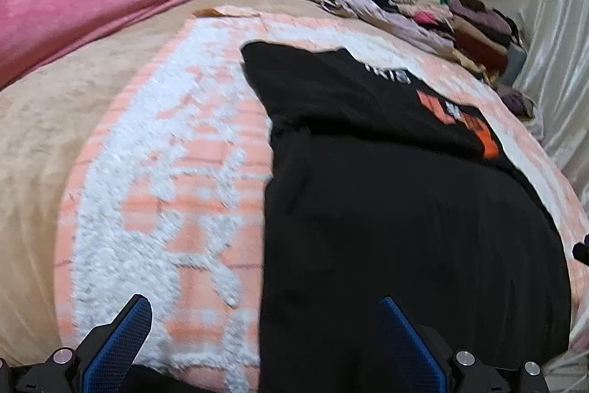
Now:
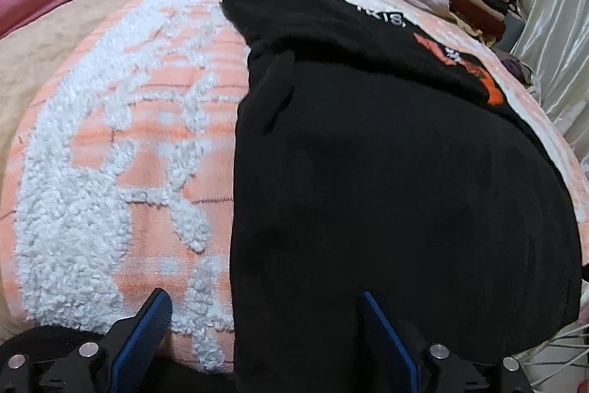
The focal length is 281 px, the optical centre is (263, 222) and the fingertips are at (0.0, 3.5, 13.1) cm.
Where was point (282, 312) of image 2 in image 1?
[296, 353]
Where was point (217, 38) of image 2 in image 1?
[241, 108]
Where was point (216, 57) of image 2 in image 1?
[242, 130]
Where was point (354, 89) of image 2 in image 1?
[359, 165]
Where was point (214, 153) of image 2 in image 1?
[245, 226]
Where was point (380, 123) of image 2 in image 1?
[380, 198]
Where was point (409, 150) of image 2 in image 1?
[403, 220]
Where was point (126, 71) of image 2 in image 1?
[163, 140]
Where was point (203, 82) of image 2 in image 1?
[232, 158]
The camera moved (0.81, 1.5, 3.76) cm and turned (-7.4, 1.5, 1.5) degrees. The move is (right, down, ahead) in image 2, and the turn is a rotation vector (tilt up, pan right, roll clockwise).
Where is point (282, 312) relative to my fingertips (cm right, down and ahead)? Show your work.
Match in image 1: (296, 353)
Lens distortion: small
With the camera's turn undone = (296, 353) rotated by (7.4, -1.5, -1.5) degrees = (290, 310)
Parallax in x = 290 - 282 = 8 px, too small to triangulate
Depth by eye ~ 10.5 cm
Right of the camera = (x - centre x) * depth / focal length = (282 - 263) * 10.5 / 281 = 0.7 cm
Down from the camera = (y - centre y) * depth / focal length = (312 - 222) * 10.5 / 281 = 3.4 cm
Offset = (right, down, depth) - fingertips = (0.7, 3.4, 10.5) - (0.0, 3.5, 13.1) = (0.7, -0.1, -2.6) cm
Between the fingers? yes
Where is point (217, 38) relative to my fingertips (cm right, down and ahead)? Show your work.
Match in image 1: (241, 108)
Lens distortion: too large to triangulate
Depth by eye ~ 19.5 cm
Right of the camera ~ -3.8 cm
Down from the camera ~ -15.2 cm
Offset = (right, down, depth) - fingertips = (-3.8, -15.2, 19.5) - (0.0, 3.5, 13.1) = (-3.8, -18.7, 6.4) cm
Between the fingers? no
